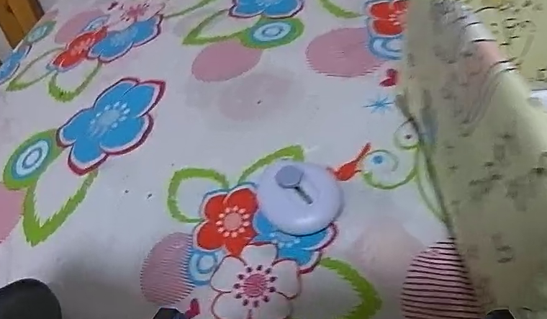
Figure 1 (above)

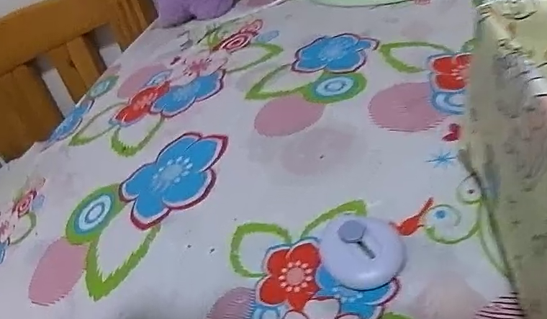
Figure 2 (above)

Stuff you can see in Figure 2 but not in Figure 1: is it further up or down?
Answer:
Up.
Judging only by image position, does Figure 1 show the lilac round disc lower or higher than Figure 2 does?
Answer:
Higher.
